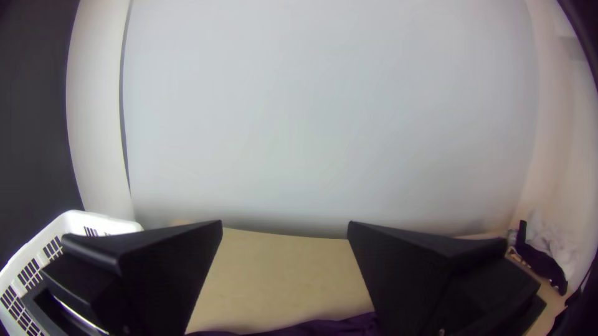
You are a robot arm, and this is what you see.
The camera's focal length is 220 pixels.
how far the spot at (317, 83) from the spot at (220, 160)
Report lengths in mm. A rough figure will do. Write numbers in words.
three hundred seventy-one millimetres
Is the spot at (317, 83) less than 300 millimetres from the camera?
no
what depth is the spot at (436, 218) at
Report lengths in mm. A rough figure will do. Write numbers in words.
six hundred twenty-four millimetres
